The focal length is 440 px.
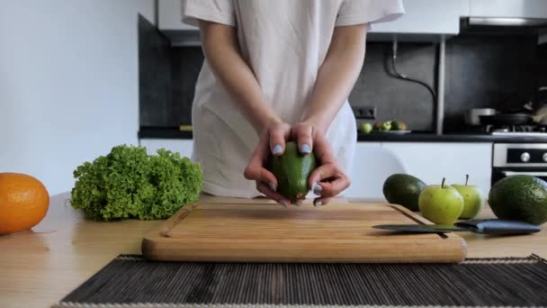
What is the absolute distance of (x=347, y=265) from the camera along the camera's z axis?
1.66ft

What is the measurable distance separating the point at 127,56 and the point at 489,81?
2.28 metres

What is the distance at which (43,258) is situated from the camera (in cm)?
53

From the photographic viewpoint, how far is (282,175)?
67 cm

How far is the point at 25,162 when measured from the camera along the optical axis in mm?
1268

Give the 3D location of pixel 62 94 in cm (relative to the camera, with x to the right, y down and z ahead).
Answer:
(-71, -20, 146)

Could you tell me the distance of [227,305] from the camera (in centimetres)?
38

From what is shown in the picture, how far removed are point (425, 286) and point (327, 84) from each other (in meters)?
0.61

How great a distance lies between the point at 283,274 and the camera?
47 centimetres

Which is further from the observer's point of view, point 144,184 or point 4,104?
point 4,104

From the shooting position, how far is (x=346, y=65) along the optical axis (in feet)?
3.33

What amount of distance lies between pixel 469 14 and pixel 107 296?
2.58 meters

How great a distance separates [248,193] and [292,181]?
0.46m

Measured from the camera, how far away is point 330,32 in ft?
3.65

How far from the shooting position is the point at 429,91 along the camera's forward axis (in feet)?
9.39

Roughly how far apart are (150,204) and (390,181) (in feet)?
1.57

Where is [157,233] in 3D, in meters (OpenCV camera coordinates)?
(-0.15, 0.10, 0.55)

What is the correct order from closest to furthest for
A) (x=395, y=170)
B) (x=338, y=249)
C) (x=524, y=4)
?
(x=338, y=249) → (x=395, y=170) → (x=524, y=4)

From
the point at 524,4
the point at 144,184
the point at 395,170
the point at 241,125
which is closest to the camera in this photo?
the point at 144,184

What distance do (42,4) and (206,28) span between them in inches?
24.8

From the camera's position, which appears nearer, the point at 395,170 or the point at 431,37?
the point at 395,170

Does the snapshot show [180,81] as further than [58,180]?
Yes

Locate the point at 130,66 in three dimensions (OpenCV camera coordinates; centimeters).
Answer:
(-69, -42, 210)
